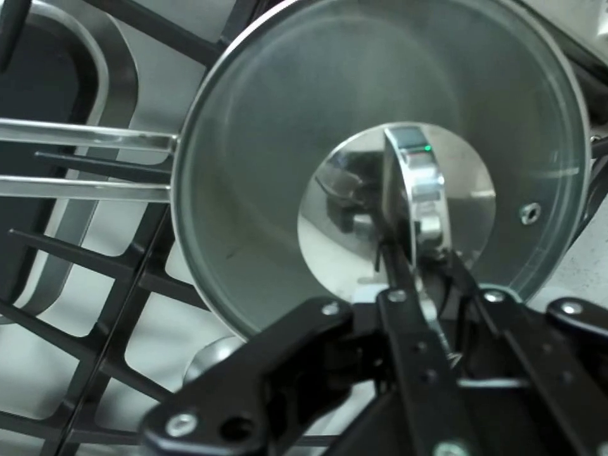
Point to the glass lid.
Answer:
[264, 126]

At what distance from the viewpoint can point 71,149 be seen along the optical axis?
1.066 feet

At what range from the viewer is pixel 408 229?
0.158 m

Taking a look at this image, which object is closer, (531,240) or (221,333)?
(531,240)

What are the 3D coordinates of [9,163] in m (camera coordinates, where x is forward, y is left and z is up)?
(0.317, 0.192, 0.042)

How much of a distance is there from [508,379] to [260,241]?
0.390ft

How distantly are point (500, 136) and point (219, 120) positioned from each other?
11.2 centimetres

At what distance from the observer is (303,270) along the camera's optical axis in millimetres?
200

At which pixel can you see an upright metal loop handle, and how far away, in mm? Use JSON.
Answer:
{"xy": [423, 177], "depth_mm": 155}

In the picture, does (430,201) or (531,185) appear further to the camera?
(531,185)

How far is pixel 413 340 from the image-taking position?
9.9 cm

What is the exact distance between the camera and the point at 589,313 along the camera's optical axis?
0.373ft

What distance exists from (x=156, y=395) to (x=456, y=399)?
12.53 inches

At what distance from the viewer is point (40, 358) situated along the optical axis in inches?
17.47

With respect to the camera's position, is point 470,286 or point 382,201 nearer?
point 470,286

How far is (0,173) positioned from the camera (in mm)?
321

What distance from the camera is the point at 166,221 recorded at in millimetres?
321

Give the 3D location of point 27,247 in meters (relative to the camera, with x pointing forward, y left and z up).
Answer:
(0.346, 0.198, -0.014)

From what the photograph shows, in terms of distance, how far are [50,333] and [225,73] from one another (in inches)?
9.73

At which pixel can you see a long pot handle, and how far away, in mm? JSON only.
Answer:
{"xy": [48, 132], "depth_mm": 174}
